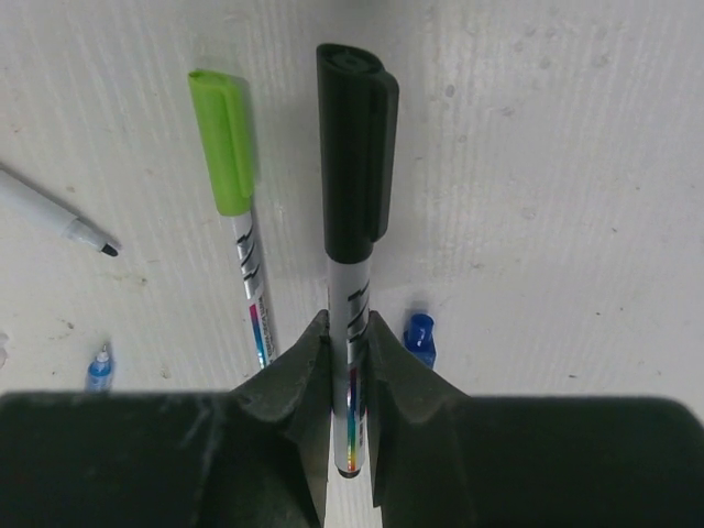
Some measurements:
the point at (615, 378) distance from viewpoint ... 186mm.
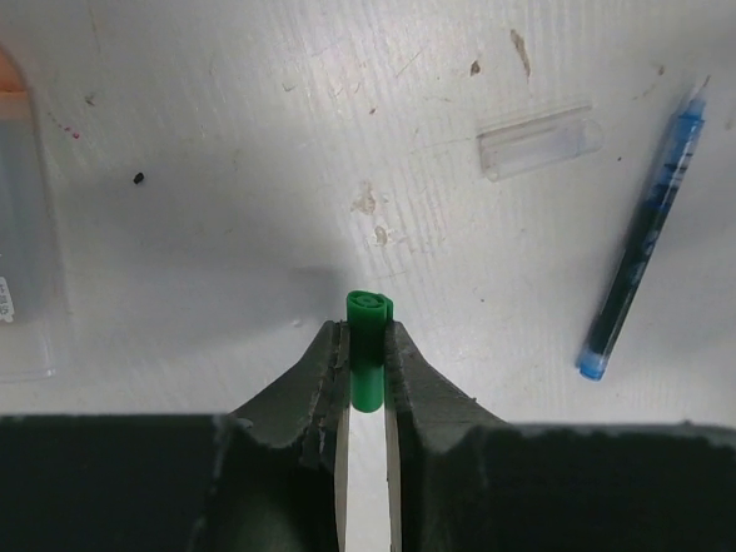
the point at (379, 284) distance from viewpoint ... 172mm.
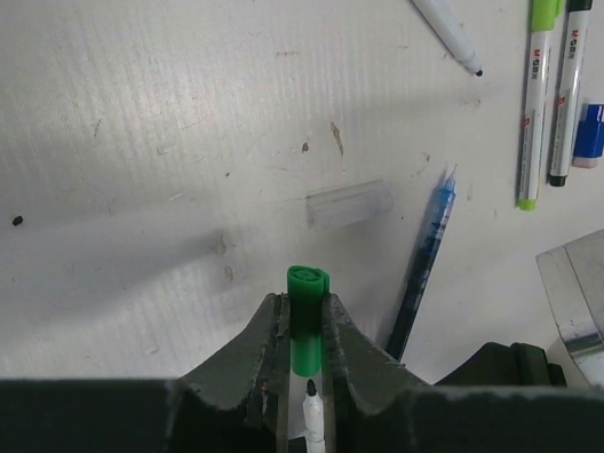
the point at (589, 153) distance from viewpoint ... 287mm.
